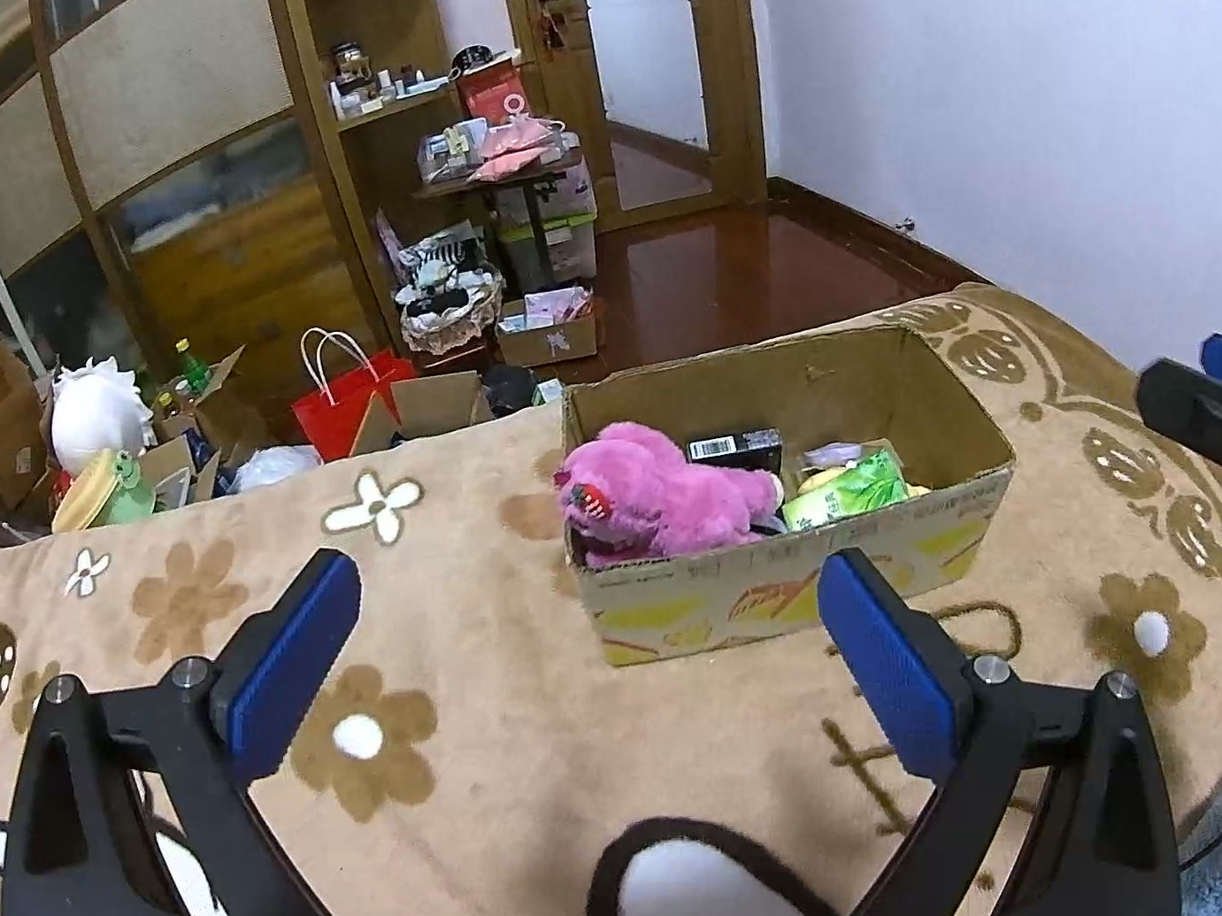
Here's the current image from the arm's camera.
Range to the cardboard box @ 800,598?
26.2 cm.
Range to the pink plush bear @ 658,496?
24.3 cm.
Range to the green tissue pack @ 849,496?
27.4 cm.
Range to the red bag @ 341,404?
86.1 cm.
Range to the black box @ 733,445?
35.6 cm.
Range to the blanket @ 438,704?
28.9 cm.
